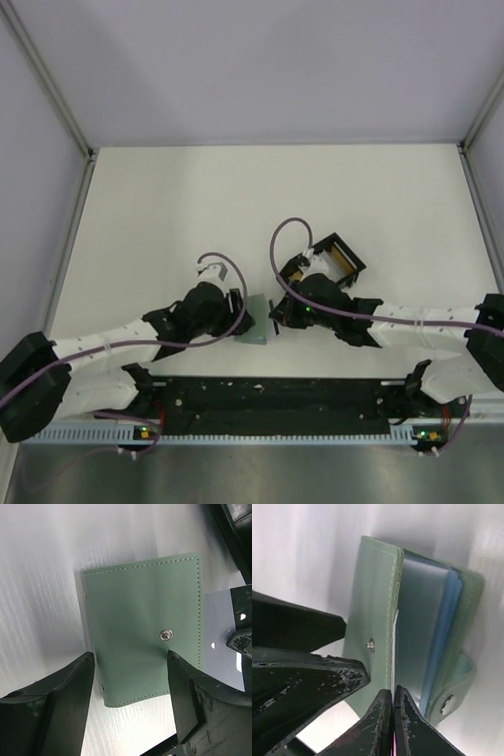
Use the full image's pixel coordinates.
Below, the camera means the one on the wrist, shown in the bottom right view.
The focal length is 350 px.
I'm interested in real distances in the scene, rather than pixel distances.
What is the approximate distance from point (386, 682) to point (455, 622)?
4.4 centimetres

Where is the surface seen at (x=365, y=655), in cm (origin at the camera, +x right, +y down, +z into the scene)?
(-0.6, 1.3, 18.7)

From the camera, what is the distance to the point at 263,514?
0.30 meters

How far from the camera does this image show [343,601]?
0.25 m

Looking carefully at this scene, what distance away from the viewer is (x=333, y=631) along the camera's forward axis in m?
0.23

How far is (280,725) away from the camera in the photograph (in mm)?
178

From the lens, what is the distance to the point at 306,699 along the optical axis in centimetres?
17.8

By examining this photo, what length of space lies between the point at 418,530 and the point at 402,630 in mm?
62

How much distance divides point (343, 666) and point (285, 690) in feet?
0.10

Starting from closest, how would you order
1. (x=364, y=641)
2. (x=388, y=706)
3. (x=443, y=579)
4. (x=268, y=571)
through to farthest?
(x=388, y=706) → (x=443, y=579) → (x=364, y=641) → (x=268, y=571)

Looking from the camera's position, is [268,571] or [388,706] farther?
[268,571]

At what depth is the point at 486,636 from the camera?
17.7 centimetres

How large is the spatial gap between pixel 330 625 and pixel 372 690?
0.223 ft

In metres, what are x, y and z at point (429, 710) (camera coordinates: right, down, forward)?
(0.026, 0.040, 0.172)

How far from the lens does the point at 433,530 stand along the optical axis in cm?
19.2

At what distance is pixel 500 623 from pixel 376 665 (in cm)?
6.6

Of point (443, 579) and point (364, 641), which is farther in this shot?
point (364, 641)

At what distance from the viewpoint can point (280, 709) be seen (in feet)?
0.57

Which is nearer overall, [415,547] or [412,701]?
[412,701]

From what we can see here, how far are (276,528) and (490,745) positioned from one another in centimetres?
23.2

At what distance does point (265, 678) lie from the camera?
0.536 feet

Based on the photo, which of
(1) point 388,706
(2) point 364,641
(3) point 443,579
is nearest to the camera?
(1) point 388,706

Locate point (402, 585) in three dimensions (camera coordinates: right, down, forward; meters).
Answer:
(0.012, -0.022, 0.176)
